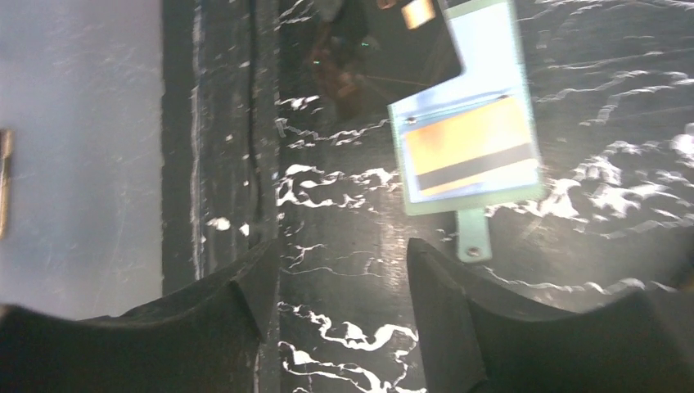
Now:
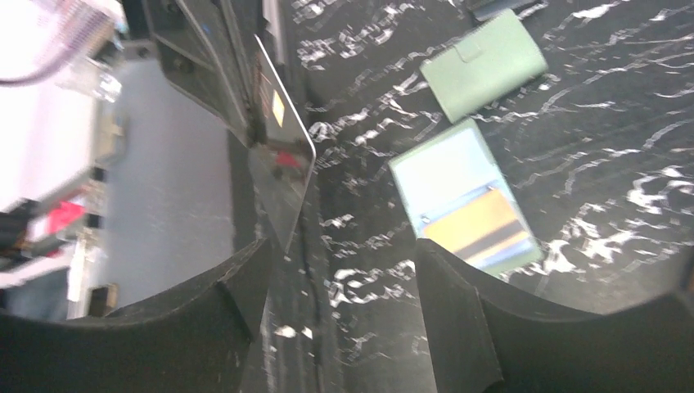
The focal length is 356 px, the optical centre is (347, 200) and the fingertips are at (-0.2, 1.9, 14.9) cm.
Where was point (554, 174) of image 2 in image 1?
[593, 92]
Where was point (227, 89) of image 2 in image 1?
out of view
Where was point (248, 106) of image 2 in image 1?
out of view
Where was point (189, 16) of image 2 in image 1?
out of view
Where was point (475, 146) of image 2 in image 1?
[506, 32]
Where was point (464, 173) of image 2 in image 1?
[482, 69]
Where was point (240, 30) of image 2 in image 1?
out of view
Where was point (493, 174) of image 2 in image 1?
[515, 78]
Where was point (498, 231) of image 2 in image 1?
[500, 154]
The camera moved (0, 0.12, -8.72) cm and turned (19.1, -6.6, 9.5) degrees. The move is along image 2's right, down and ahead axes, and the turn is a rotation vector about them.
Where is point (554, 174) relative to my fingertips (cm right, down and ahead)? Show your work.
Same point in image 1: (593, 92)
Lens distortion: small
With the camera's turn undone = (593, 92) rotated by (-19.1, 6.6, -9.5) degrees = (628, 167)
Parallax in x = 628 - 554 = 74 px
Pixels from centre = 628 - 347 = 281 px
Depth = (focal length * move right - pixels from centre * move ahead) / parallax = (356 * 0 - 281 * (-8.72)) / 74 = (0 - (-2450.32)) / 74 = 2450.32 / 74 = 33.1 cm
Right of the camera: about 19.4 cm
Down from the camera: about -2.4 cm
Offset = (right, down, depth) - fingertips = (19.4, -2.4, 33.1) - (-0.2, 1.9, 14.9) = (19.6, -4.3, 18.2) cm
Between the fingers? no
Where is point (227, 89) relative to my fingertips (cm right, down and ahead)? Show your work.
Same point in image 1: out of view, so can't triangulate
Depth: about 15.4 cm
Right of the camera = (x - centre x) * depth / focal length = (227 - 347) * 15.4 / 356 = -5.2 cm
Down from the camera = (y - centre y) * depth / focal length = (89 - 200) * 15.4 / 356 = -4.8 cm
Offset = (right, down, depth) - fingertips = (-5.2, -4.8, 15.4) - (-0.2, 1.9, 14.9) = (-5.0, -6.7, 0.5) cm
Between the fingers? no
